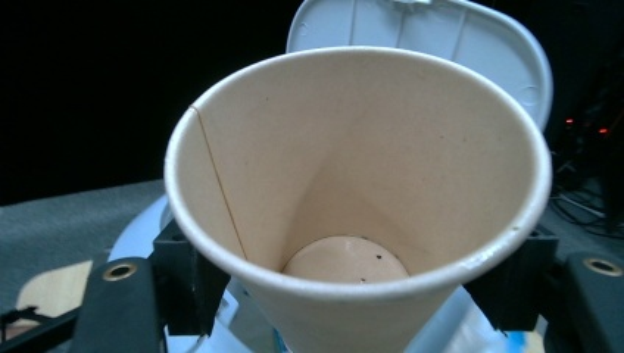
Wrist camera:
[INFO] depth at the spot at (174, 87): 1182 mm
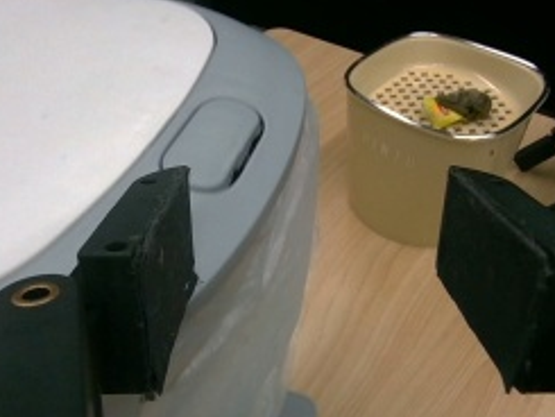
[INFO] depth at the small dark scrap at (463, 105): 388 mm
